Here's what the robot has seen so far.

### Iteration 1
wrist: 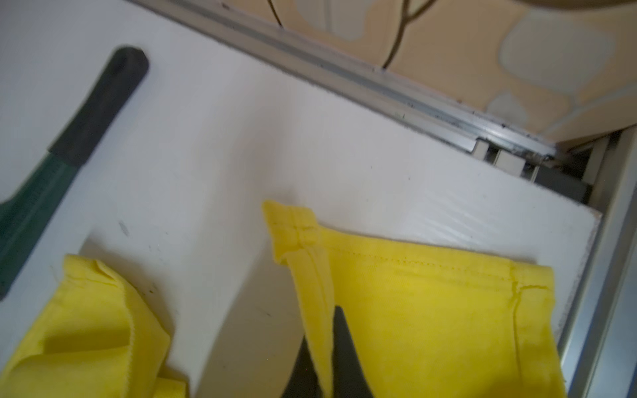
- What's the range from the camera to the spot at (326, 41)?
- Approximately 9.4 in.
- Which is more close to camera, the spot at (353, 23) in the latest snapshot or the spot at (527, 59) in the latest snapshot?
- Pretty sure it's the spot at (527, 59) in the latest snapshot.
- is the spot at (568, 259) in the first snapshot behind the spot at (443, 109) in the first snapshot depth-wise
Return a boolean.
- False

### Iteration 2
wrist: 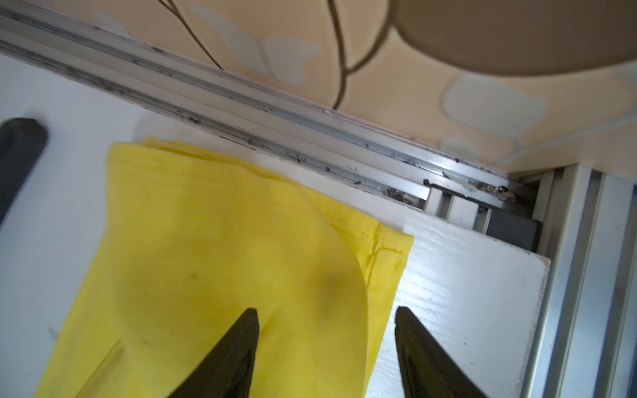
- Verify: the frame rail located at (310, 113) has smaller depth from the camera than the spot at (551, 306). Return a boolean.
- False
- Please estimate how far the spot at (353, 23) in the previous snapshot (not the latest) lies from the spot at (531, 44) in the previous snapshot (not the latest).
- Approximately 5.4 in.
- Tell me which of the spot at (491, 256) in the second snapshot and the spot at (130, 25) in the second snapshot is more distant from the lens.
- The spot at (130, 25) in the second snapshot is further away.
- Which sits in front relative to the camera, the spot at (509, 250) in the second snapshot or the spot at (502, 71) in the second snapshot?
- The spot at (502, 71) in the second snapshot is closer.
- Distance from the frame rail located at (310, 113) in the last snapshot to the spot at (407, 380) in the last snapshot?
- The distance is about 8.1 in.
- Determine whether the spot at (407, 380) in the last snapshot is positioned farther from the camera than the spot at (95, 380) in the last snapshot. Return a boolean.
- False
